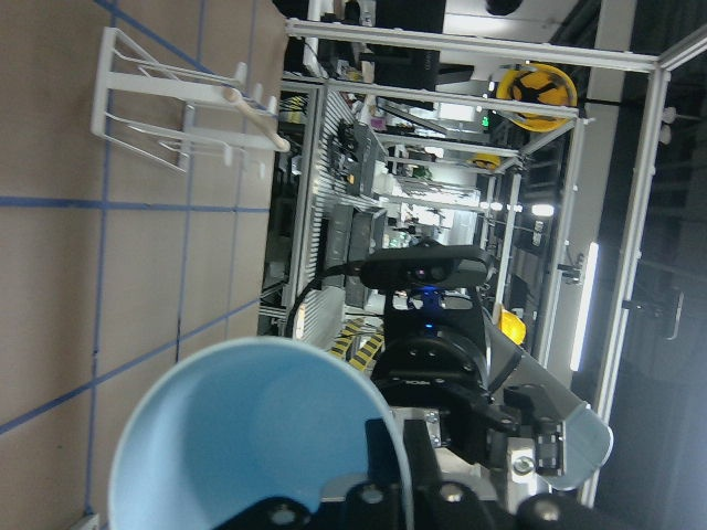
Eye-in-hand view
1. How much further from the camera does point x=165, y=327 appear to be than point x=562, y=467?
Options: 129 centimeters | 65 centimeters | 32 centimeters
65 centimeters
2. What's the z-distance of point x=314, y=390 from the camera?
Options: 13 centimeters | 20 centimeters
20 centimeters
3. Work out whether point x=376, y=445 or point x=81, y=50 is the more distant one.
Options: point x=376, y=445 | point x=81, y=50
point x=81, y=50
